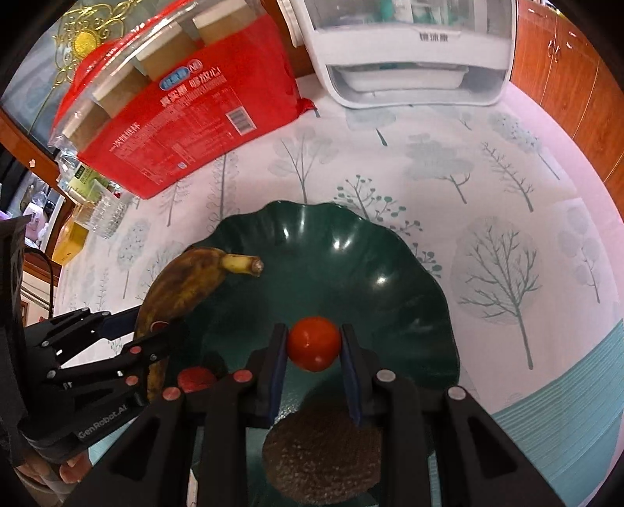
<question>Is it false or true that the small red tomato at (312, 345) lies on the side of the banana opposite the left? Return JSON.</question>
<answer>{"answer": "true"}</answer>
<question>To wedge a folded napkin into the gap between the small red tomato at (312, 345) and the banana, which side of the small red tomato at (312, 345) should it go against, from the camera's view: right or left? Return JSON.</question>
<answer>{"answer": "left"}</answer>
